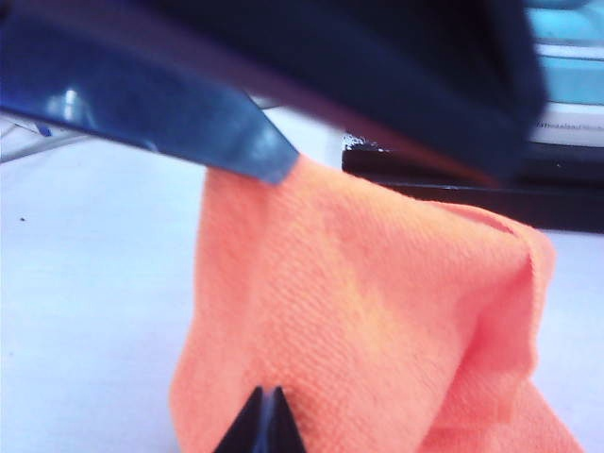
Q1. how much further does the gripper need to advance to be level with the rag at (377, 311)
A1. 4 centimeters

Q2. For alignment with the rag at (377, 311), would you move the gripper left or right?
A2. right

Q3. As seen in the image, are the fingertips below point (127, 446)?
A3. no

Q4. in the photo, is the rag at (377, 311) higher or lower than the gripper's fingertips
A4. higher

